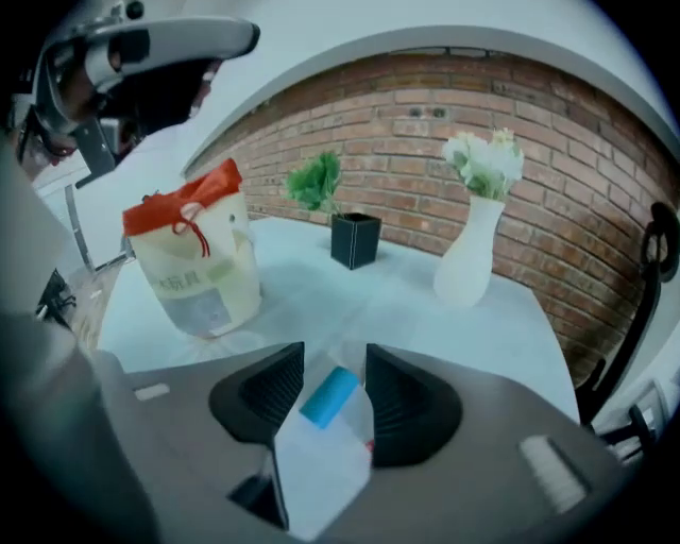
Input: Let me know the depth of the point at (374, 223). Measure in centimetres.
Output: 36.4
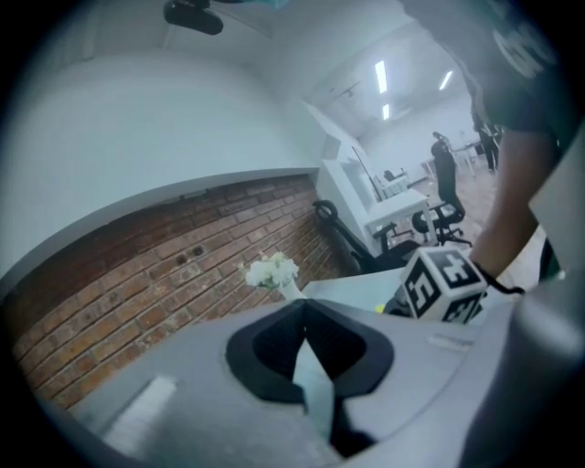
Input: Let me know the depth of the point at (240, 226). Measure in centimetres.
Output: 63.3
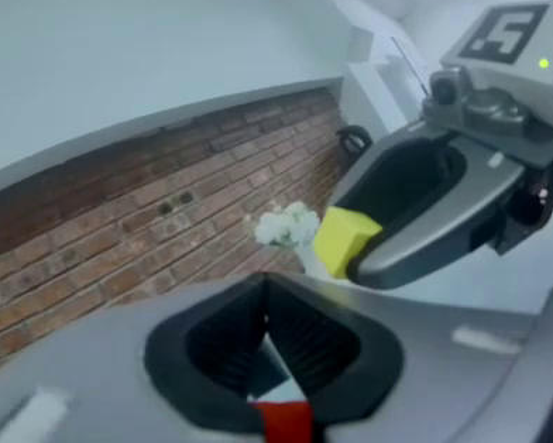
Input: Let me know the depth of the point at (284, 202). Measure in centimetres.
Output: 82.4
